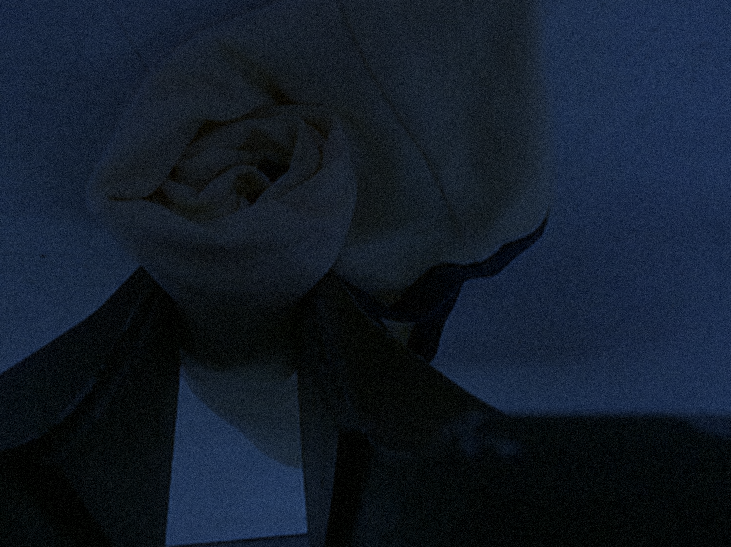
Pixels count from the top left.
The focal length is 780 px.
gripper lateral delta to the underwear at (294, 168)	0.009 metres right
